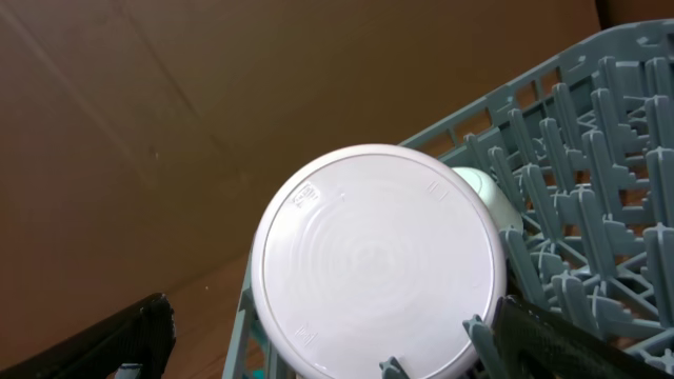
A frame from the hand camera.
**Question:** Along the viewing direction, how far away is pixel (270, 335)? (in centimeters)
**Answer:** Roughly 22.4 cm

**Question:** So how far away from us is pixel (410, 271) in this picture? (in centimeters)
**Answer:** Roughly 22.2 cm

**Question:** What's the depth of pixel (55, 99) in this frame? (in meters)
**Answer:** Roughly 0.539 m

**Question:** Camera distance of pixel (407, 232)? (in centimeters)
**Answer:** Roughly 23.0 cm

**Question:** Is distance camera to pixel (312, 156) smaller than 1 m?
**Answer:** Yes

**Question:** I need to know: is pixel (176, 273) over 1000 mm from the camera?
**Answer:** No

